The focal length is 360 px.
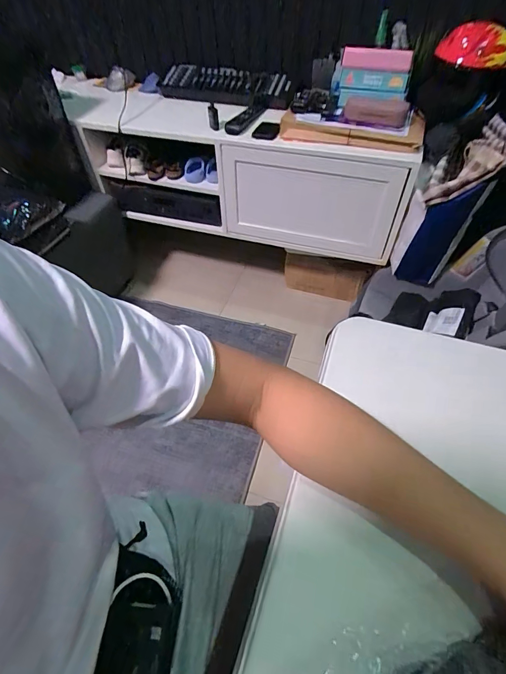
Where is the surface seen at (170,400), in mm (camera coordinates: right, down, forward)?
(-67, 52, 288)

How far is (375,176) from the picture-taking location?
99.2 cm

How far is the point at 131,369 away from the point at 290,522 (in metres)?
0.201

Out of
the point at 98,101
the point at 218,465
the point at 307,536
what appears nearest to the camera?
the point at 307,536

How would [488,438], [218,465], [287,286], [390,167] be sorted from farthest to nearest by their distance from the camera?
[287,286]
[218,465]
[390,167]
[488,438]

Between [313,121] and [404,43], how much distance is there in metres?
0.405

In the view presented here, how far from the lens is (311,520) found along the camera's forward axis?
0.323m

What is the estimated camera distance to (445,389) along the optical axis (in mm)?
448

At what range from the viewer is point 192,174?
1206 mm

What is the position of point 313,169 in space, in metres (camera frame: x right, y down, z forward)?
(0.176, -0.485, 1.030)

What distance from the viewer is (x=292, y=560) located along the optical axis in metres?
0.311

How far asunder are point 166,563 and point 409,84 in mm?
1326

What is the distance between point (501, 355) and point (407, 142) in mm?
752

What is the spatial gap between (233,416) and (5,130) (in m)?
1.427

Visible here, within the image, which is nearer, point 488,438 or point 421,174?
point 488,438

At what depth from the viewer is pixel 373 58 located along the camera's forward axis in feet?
3.220

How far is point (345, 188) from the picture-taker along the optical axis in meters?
1.051

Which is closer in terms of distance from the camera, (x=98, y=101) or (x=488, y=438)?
(x=488, y=438)

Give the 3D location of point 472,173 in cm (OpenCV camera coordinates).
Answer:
(53.1, -39.6, 86.1)

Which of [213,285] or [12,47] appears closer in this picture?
[12,47]

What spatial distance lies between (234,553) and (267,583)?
19.4cm

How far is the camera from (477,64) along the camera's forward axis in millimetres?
926

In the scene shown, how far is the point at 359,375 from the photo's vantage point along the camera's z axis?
482mm
